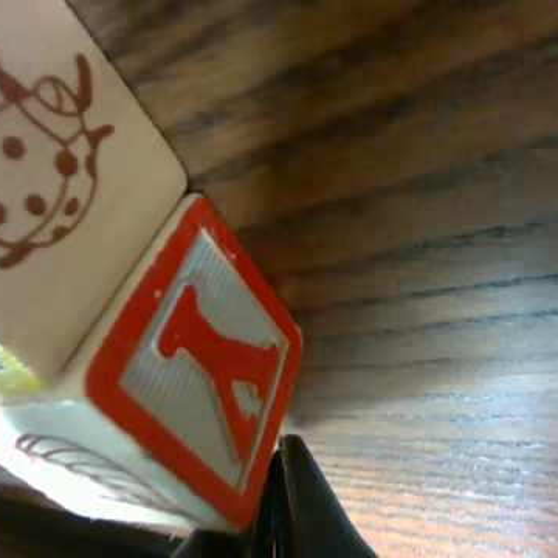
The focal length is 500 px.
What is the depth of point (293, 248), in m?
0.067
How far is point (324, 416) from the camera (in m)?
0.095
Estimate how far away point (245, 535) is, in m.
0.059
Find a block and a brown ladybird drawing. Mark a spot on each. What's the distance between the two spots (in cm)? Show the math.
Block: at (143, 448), depth ≈ 5.0 cm
Brown ladybird drawing: at (22, 183), depth ≈ 4.5 cm
Offset across the image ≈ 2.7 cm
Depth offset = 5.0 − 4.5 = 0.5 cm
Straight-line distance = √(offset across the image² + depth offset²) = √(2.7² + 0.5²) = 2.7 cm
